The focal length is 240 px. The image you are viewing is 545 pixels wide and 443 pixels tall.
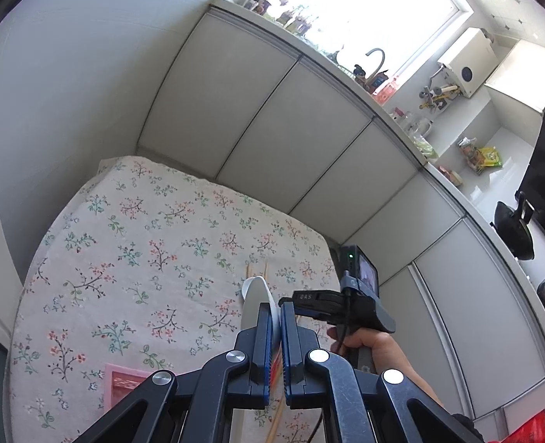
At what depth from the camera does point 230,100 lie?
0.831m

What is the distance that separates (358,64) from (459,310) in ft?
4.238

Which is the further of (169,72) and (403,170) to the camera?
(403,170)

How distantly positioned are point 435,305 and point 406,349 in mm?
216

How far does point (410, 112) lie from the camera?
1.324m

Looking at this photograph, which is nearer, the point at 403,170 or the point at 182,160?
the point at 182,160

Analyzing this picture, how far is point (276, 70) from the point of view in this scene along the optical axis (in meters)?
0.766

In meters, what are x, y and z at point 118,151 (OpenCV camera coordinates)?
(-0.553, -0.269, 0.712)

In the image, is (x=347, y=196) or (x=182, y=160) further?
(x=347, y=196)

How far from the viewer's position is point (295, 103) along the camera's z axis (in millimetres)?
857

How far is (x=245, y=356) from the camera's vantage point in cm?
7.6

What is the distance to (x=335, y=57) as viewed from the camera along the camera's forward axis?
1.069 meters

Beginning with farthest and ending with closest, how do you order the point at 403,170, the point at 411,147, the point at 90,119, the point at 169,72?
the point at 403,170 > the point at 411,147 > the point at 169,72 > the point at 90,119

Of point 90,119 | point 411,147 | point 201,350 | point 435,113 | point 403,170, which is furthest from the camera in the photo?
point 435,113

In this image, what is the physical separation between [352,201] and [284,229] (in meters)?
0.697

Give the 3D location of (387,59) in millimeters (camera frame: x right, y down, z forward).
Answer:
(774, -1159, 1246)

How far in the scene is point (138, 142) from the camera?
0.885m

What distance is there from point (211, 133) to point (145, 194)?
1.912 feet

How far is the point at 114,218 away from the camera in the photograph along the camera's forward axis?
1.089 ft

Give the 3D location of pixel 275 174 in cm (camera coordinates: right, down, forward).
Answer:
(1.2, -21.0, 105.4)

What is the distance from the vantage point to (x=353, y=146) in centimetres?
98.2

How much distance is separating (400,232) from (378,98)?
3.117 ft

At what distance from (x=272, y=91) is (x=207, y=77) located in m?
0.250
